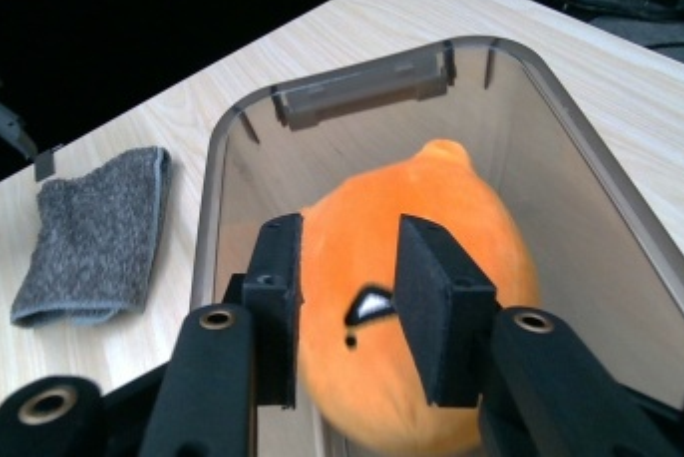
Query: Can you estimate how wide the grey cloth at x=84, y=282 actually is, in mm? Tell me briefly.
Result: The real-world width of the grey cloth at x=84, y=282 is close to 93 millimeters.
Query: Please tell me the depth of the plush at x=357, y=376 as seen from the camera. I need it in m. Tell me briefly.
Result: Seen from the camera, the plush at x=357, y=376 lies at a depth of 0.168 meters.
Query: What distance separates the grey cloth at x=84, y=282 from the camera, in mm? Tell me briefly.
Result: From the viewpoint of this photo, the grey cloth at x=84, y=282 is 312 millimeters away.
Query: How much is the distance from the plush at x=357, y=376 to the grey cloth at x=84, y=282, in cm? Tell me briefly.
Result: The estimated distance from the grey cloth at x=84, y=282 to the plush at x=357, y=376 is 23.1 centimeters.
